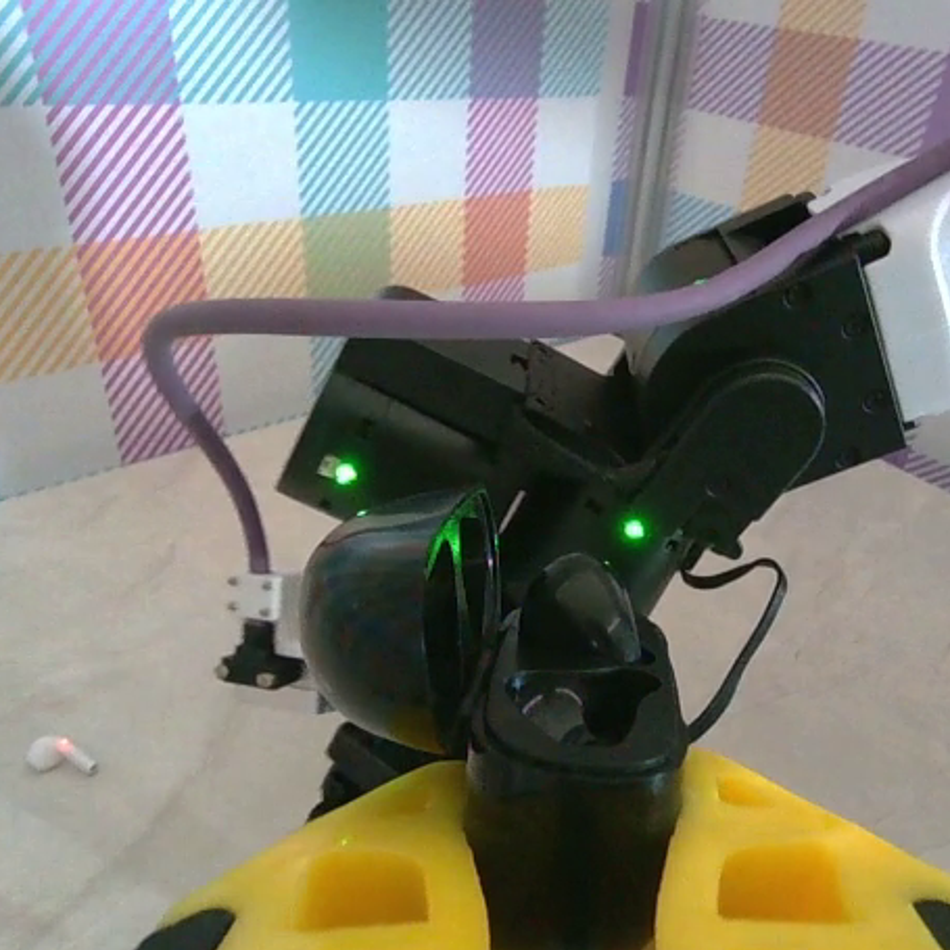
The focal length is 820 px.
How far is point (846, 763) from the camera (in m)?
0.46
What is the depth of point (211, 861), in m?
0.37
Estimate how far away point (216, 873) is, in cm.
36.6
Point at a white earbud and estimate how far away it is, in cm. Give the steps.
Location: (46, 750)
Edges: (28, 752), (86, 755)
Apparent size = √((86 - 28)² + (755 - 752)²) = 58 px
True size ≈ 2.8 cm
Distance = focal length × true size / apparent size = 820 × 2.8 / 58 = 39.6 cm
